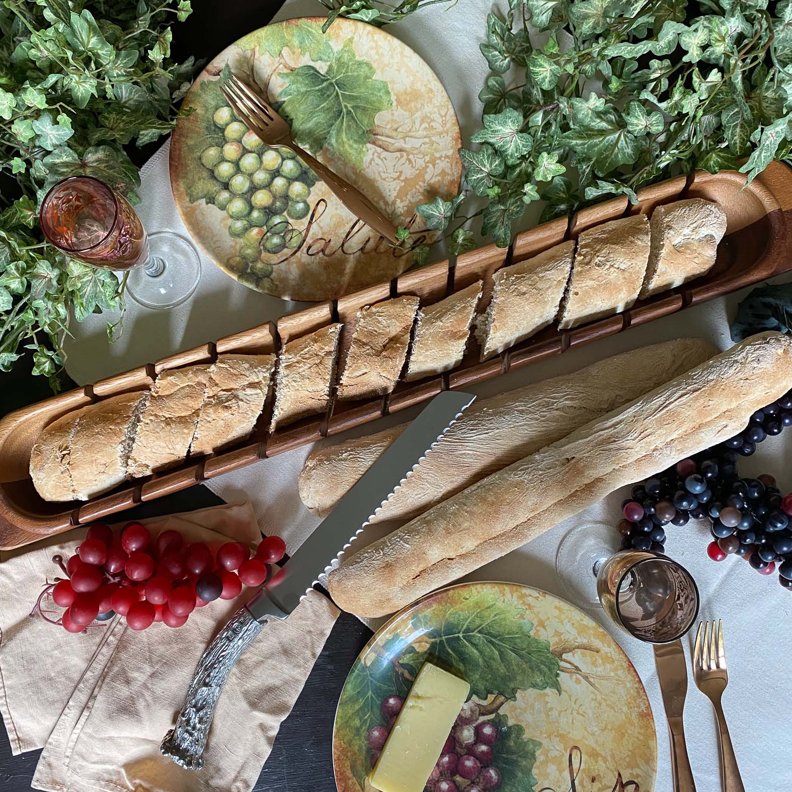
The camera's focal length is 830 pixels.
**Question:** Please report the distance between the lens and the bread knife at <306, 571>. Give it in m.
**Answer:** I'd estimate 0.637 m.

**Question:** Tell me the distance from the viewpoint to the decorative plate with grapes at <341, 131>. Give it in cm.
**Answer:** Somewhere near 67.3 cm.

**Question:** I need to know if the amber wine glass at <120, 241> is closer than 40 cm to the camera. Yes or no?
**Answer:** no

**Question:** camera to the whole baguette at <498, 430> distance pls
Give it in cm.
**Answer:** Around 64.5 cm.

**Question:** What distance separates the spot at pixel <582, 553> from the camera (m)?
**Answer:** About 0.676 m.

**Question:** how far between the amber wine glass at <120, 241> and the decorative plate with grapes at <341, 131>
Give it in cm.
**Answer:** I'd say 20.2 cm.

